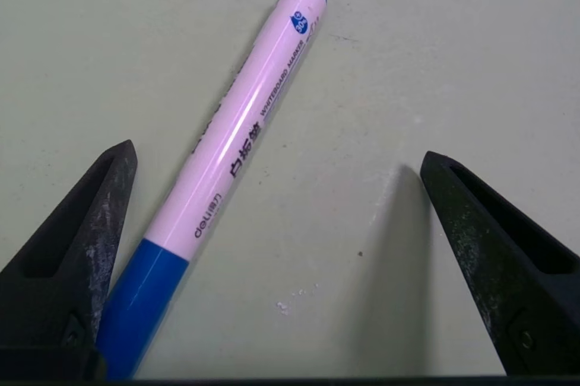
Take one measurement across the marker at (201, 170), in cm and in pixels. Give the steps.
Physical size ≈ 1.4 cm
Opposite edges: (186, 162), (231, 186)
Size in pixels = sqrt((231 - 186)^2 + (186 - 162)^2) = 51 px
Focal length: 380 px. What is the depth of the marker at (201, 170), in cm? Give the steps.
Distance from the camera = focal length * physical size / size in pixels = 380 * 1.4 / 51 = 10.4 cm
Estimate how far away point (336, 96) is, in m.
0.121
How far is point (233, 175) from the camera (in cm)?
10.8
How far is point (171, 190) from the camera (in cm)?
10.5
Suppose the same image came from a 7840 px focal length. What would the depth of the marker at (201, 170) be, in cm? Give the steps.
Distance from the camera = focal length * physical size / size in pixels = 7840 * 1.4 / 51 = 215.2 cm
